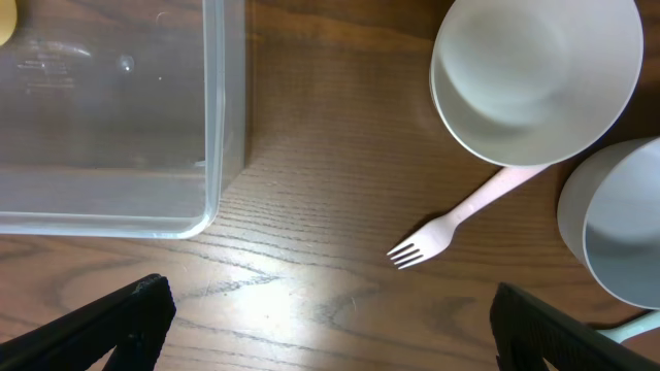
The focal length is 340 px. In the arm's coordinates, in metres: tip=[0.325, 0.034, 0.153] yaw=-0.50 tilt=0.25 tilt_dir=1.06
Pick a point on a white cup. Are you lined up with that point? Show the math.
White cup: at (608, 209)
Where the gripper would land: (327, 191)
Error right in the picture ≈ 0.217 m
Error up in the picture ≈ -0.012 m
Picture right, in the arm's axes = (cos(yaw), sin(yaw)) = (cos(-0.50), sin(-0.50)) = (0.878, -0.479)
Picture up, in the arm's axes = (-sin(yaw), cos(yaw)) = (0.479, 0.878)
Move = error right × picture right + error up × picture up = 0.217 × (0.878, -0.479) + (-0.012) × (0.479, 0.878) = (0.185, -0.114) m
Target = tip + move = (0.325, 0.034) + (0.185, -0.114) = (0.510, -0.080) m
Distance to move = √(0.185² + (-0.114)²) = 0.217 m
Lined up (within 0.02 m)? 0.217 ≥ 0.02, so no
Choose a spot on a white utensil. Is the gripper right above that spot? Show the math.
White utensil: at (429, 240)
Where the gripper would land: (327, 191)
Error right in the picture ≈ 0.078 m
Error up in the picture ≈ -0.037 m
Picture right, in the arm's axes = (cos(yaw), sin(yaw)) = (cos(-0.50), sin(-0.50)) = (0.878, -0.479)
Picture up, in the arm's axes = (-sin(yaw), cos(yaw)) = (0.479, 0.878)
Move = error right × picture right + error up × picture up = 0.078 × (0.878, -0.479) + (-0.037) × (0.479, 0.878) = (0.051, -0.070) m
Target = tip + move = (0.325, 0.034) + (0.051, -0.070) = (0.376, -0.036) m
Distance to move = √(0.051² + (-0.070)²) = 0.087 m
Lined up (within 0.02 m)? 0.087 ≥ 0.02, so no
